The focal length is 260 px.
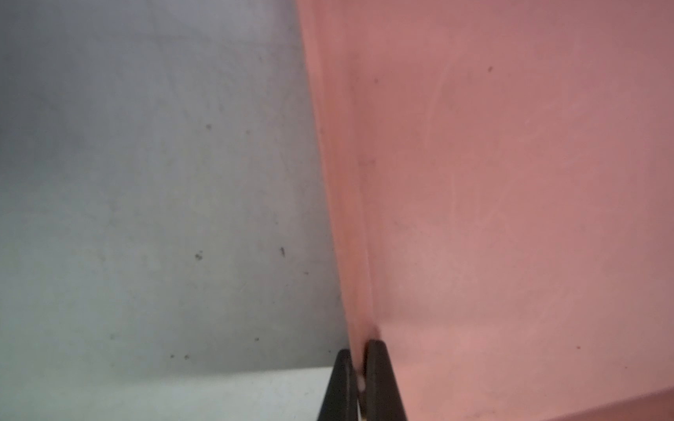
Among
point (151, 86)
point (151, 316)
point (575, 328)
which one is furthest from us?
point (575, 328)

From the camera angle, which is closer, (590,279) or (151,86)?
(151,86)

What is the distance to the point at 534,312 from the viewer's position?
9.8cm

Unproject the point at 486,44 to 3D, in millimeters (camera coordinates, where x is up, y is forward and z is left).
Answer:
(39, 65, -37)

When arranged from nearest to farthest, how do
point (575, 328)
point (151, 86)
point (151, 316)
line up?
point (151, 86), point (151, 316), point (575, 328)

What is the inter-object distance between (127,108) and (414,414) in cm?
13.8

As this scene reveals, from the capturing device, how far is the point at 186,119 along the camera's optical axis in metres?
0.064

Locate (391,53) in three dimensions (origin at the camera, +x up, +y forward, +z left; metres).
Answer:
(0.035, 0.063, -0.013)

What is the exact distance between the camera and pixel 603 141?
0.254 feet

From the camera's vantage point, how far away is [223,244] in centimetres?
7.6

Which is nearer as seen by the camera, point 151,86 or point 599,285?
point 151,86

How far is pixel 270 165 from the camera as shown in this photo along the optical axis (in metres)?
0.070

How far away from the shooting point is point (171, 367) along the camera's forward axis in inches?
3.49

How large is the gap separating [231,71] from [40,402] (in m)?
0.115

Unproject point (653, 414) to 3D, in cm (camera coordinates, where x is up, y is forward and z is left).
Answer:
(-9.6, 13.0, -15.9)

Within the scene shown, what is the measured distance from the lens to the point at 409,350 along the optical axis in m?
0.096

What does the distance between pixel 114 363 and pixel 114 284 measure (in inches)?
1.11

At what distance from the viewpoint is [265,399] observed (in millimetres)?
99

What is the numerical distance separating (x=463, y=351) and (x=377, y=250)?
0.184ft

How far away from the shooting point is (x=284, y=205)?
74 millimetres

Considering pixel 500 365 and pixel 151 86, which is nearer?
pixel 151 86

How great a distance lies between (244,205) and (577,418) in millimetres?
178

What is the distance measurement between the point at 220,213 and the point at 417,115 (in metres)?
0.058
